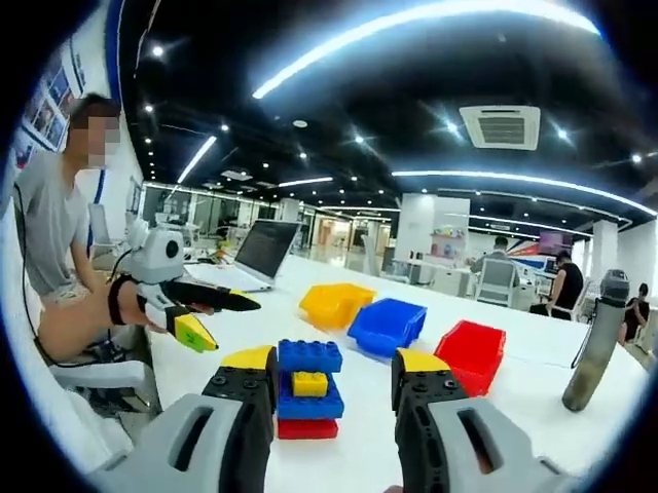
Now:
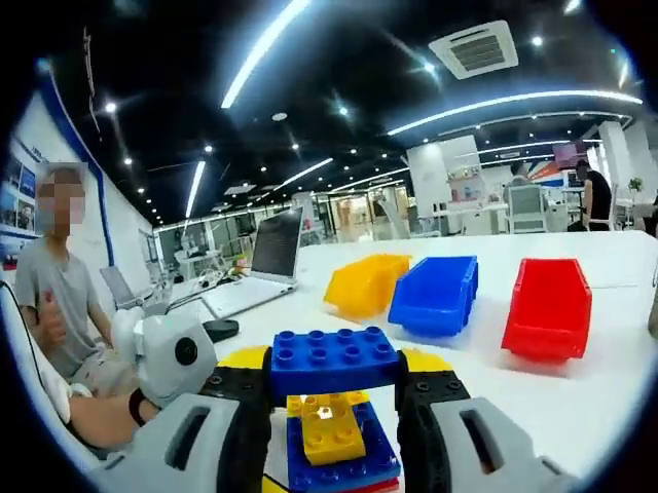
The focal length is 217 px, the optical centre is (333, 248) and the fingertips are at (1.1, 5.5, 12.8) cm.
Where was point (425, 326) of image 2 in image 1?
[372, 344]
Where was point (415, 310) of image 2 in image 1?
[369, 332]
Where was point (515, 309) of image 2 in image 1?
[440, 350]
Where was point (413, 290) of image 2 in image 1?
[371, 318]
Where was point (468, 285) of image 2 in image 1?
[412, 325]
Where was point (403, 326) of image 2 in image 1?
[356, 340]
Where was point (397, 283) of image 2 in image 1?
[360, 310]
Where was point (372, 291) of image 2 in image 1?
[339, 311]
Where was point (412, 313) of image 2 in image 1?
[366, 333]
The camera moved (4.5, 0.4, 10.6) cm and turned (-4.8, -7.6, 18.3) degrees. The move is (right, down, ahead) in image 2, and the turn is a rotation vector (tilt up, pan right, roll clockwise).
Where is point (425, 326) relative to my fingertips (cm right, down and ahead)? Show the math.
In image 1: (372, 344)
Lens distortion: too large to triangulate
Depth by eye ≈ 27.0 cm
Right of the camera ≈ 12.8 cm
Down from the camera ≈ 10.9 cm
From the fingertips = (right, down, depth) - fingertips = (12.8, 10.9, 27.0) - (1.1, 5.5, 12.8) = (11.7, 5.4, 14.2) cm
If I closed now, would that point be between the fingertips? no
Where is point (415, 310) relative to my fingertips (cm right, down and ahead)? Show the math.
In image 1: (369, 332)
Lens distortion: small
With the camera's turn undone = (369, 332) rotated by (4.8, 7.6, -18.3) degrees = (420, 295)
Parallax in y = 295 - 310 = -15 px
Pixels from centre = 295 - 248 = 47 px
Depth = (focal length · move down - pixels from centre · move ahead) / parallax = (217 · 0.4 - 47 · 10.6) / (-15) = (86.8 - 498.2) / (-15) = -411.4 / (-15) = 27.4 cm
Right of the camera ≈ 11.3 cm
Down from the camera ≈ 8.6 cm
From the fingertips = (right, down, depth) - fingertips = (11.3, 8.6, 27.4) - (1.1, 5.5, 12.8) = (10.2, 3.1, 14.6) cm
If I closed now, would that point be between the fingertips? no
